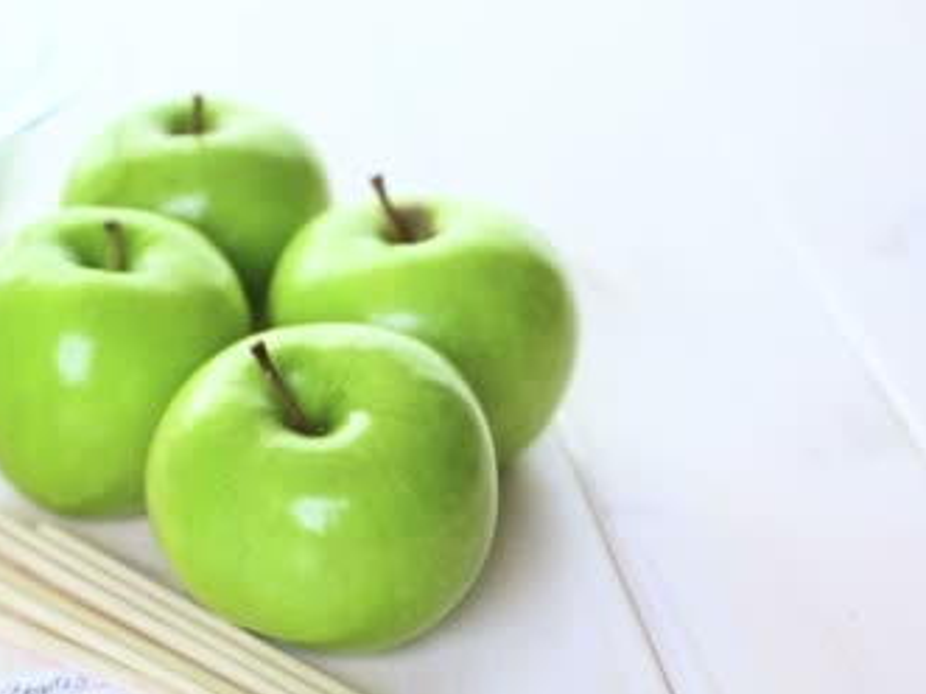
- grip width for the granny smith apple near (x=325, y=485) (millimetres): 78
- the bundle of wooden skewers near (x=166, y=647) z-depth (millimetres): 750
